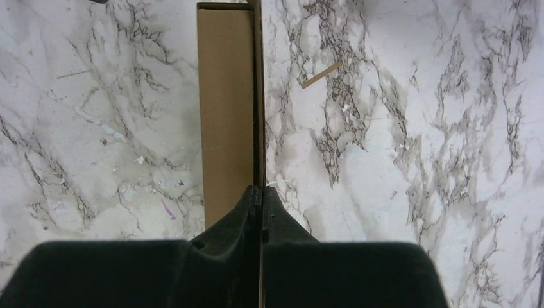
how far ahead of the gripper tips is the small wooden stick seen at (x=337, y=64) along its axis 18.0cm
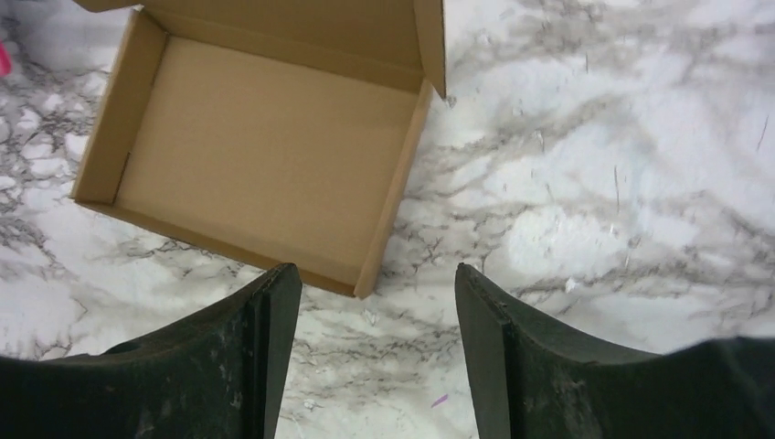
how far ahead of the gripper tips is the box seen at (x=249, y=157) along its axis 12.4cm
